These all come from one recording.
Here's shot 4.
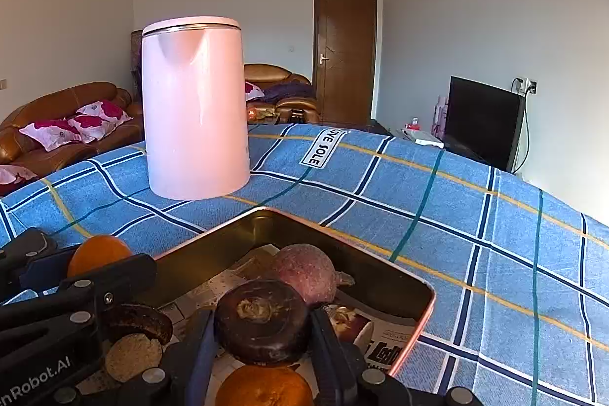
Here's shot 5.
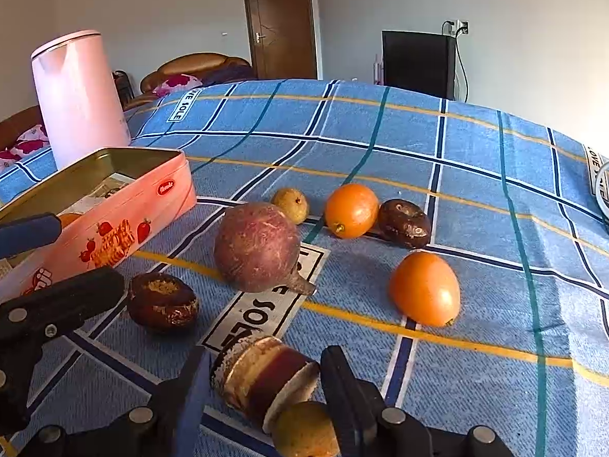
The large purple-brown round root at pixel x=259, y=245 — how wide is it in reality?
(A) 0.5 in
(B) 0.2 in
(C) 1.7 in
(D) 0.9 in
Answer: C
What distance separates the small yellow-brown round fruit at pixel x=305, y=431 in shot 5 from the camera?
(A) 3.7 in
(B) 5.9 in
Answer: A
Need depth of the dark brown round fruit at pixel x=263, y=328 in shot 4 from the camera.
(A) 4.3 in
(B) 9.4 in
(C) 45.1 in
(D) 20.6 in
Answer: A
